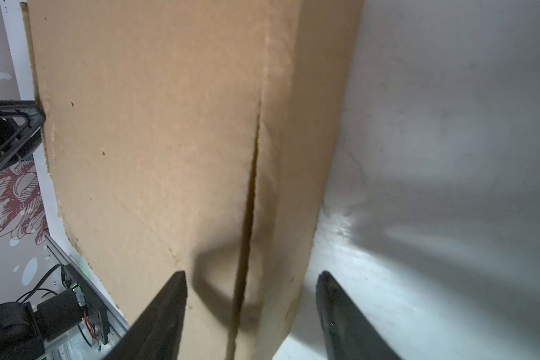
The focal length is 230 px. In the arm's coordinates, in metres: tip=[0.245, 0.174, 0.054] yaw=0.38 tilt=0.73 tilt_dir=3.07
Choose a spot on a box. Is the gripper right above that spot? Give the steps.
Box: pixel (193, 50)
Going straight down, the gripper lands at: (249, 283)
Offset right in the image ≈ -0.011 m
Offset up in the image ≈ 0.083 m
Image right, in the arm's axes = (cos(yaw), sin(yaw)) = (cos(0.38), sin(0.38)) = (0.929, 0.371)
Image up, in the arm's axes = (-sin(yaw), cos(yaw)) = (-0.371, 0.929)
Move = offset right · image right + offset up · image up = -0.011 · (0.929, 0.371) + 0.083 · (-0.371, 0.929) = (-0.041, 0.073) m
New position = tip + move = (0.245, 0.174) + (-0.041, 0.073) = (0.204, 0.247) m
Distance to move = √((-0.041)² + 0.073²) = 0.084 m
Lined up (within 0.02 m)? 0.084 ≥ 0.02, so no
